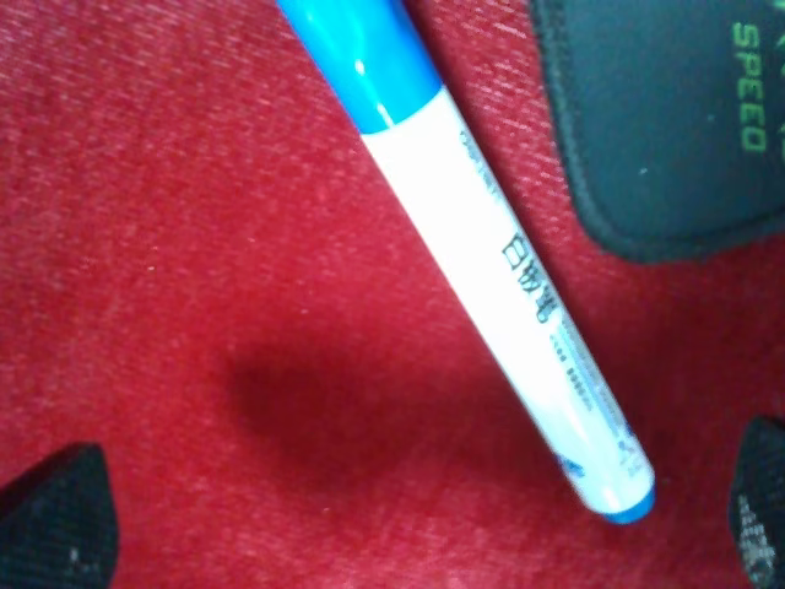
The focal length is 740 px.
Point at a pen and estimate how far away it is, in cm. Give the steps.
Position in the image: (491, 246)
Endpoints: (441, 270), (519, 222)
Size in the image = sqrt((519 - 441)^2 + (270 - 222)^2) = 92 px
Actual size: about 1.6 cm
Depth = focal length * actual size / size in the image = 740 * 1.6 / 92 = 12.9 cm
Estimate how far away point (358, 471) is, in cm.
17.1
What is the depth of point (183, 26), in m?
0.119
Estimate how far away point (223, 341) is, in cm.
15.1
